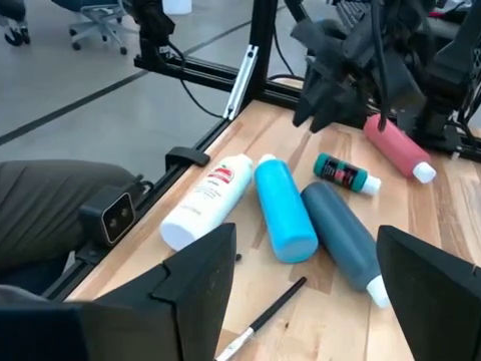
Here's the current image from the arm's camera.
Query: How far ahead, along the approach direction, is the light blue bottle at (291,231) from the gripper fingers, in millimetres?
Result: 209 millimetres forward.
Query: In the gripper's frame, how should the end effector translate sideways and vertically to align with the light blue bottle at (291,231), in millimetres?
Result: Move the gripper 4 millimetres right and 114 millimetres down.
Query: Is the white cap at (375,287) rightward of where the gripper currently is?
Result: yep
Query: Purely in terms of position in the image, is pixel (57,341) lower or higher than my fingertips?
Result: In the image, pixel (57,341) appears lower than the fingertips.
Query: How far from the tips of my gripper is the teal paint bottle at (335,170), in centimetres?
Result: My estimate: 38.0 centimetres.
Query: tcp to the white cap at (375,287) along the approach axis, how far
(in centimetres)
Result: Estimated 16.7 centimetres.
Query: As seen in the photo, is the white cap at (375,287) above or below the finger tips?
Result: In the photo, the white cap at (375,287) is below the finger tips.
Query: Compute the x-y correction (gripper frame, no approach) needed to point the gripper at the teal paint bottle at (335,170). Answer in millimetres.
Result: The alignment correction needed for the teal paint bottle at (335,170) in the tool frame is 75 millimetres right and 98 millimetres down.
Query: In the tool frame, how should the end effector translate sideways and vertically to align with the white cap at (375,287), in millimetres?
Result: The alignment correction needed for the white cap at (375,287) in the end effector's frame is 86 millimetres right and 153 millimetres down.
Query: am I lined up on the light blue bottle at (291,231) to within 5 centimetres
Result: nope
